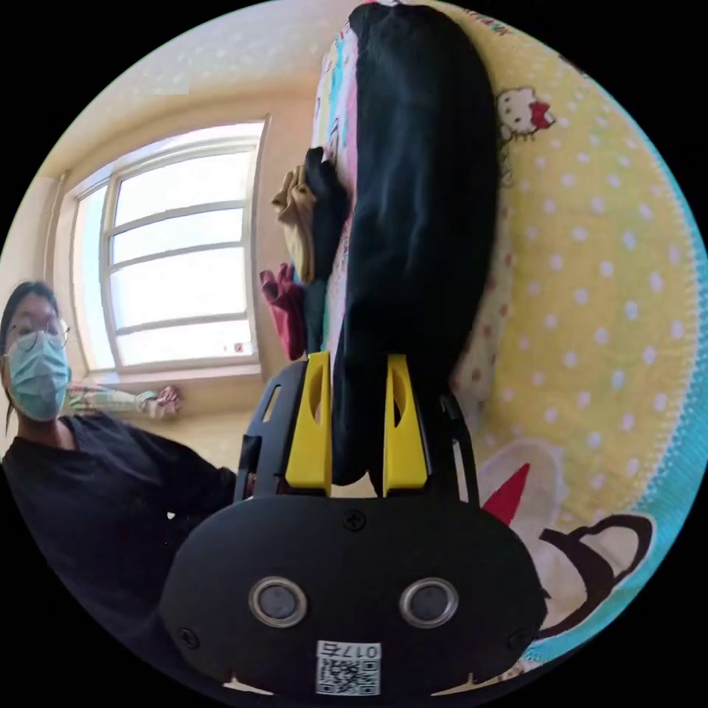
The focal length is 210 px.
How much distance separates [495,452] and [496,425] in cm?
1.8

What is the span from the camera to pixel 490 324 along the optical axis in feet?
0.363

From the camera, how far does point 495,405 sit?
11.0cm

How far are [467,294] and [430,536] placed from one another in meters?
0.122

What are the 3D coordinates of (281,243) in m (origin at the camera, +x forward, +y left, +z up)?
(1.016, 0.425, 0.674)

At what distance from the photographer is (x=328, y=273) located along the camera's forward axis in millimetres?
474

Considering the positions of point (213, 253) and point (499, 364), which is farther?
point (213, 253)

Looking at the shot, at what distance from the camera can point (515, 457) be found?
0.311 ft

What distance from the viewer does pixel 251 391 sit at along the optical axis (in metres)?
1.359

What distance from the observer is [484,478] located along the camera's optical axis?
11.2 centimetres

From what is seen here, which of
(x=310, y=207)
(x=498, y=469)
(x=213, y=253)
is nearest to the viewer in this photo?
(x=498, y=469)

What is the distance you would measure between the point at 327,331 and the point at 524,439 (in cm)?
48.3

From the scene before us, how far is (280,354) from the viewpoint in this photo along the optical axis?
1.324 metres

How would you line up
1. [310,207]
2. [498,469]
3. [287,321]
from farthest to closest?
[287,321] → [310,207] → [498,469]

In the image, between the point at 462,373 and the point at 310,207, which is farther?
the point at 310,207

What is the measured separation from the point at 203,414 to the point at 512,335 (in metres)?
1.724

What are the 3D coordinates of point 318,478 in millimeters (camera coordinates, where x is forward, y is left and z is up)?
(60, 12, -37)

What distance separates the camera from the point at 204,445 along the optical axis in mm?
1029

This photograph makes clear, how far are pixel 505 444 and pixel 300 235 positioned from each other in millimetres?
476

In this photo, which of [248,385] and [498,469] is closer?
[498,469]

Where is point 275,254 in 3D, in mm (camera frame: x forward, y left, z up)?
(1031, 460, 613)

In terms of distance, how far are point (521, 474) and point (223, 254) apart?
159.4 centimetres

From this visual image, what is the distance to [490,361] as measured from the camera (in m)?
0.113
